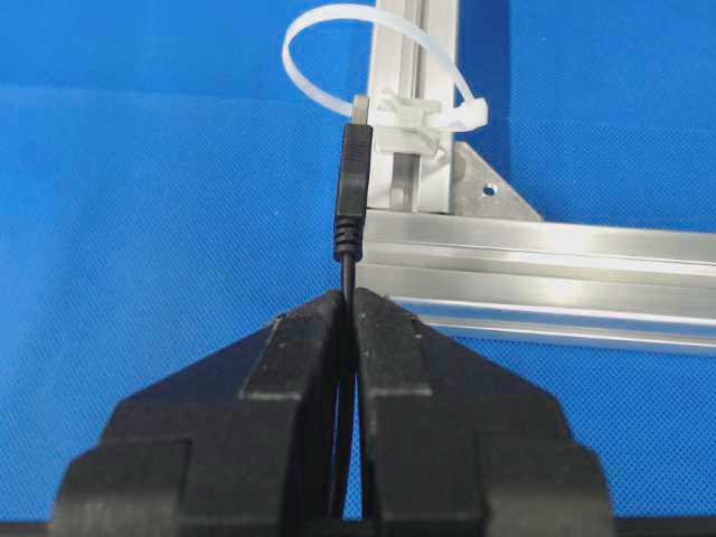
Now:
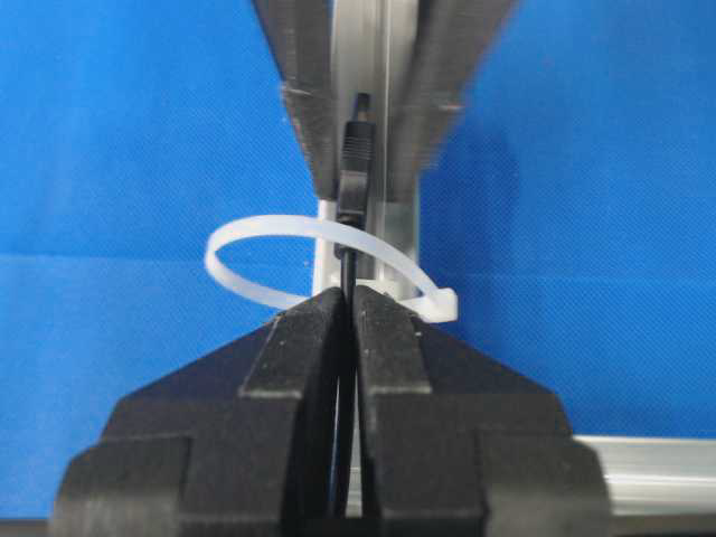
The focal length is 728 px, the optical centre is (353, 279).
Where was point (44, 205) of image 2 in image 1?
[128, 54]
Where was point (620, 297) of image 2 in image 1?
[632, 139]
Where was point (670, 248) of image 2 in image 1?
[680, 101]
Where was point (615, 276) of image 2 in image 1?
[629, 123]
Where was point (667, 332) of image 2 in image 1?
[672, 169]
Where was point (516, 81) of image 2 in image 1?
out of view
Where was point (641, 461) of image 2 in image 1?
[640, 248]
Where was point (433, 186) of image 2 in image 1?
[469, 46]
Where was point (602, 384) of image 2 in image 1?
[612, 208]
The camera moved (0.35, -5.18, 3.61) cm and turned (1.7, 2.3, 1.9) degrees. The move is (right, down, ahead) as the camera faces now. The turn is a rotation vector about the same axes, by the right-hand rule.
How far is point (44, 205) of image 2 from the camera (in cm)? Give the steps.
Same point in image 1: (128, 54)
Lens distortion: small
With the camera's turn undone = (128, 54) rotated by (-1.7, -2.3, -1.9) degrees = (91, 83)
Parallax in y = 83 - 205 = -122 px
Pixels from centre = 83 - 279 = -196 px
Depth = (focal length * move down - pixels from centre * move ahead) / parallax = (728 * (-5.18) - (-196) * 3.61) / (-122) = (-3771.04 - (-707.56)) / (-122) = -3063.48 / (-122) = 25.1 cm
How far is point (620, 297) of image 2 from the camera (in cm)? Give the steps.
Same point in image 1: (632, 139)
Lens distortion: small
With the camera's turn undone = (632, 139) rotated by (-1.7, -2.3, -1.9) degrees = (593, 155)
Parallax in y = 155 - 297 = -142 px
Pixels from centre = 155 - 279 = -124 px
Depth = (focal length * move down - pixels from centre * move ahead) / parallax = (728 * (-5.18) - (-124) * 3.61) / (-142) = (-3771.04 - (-447.64)) / (-142) = -3323.4 / (-142) = 23.4 cm
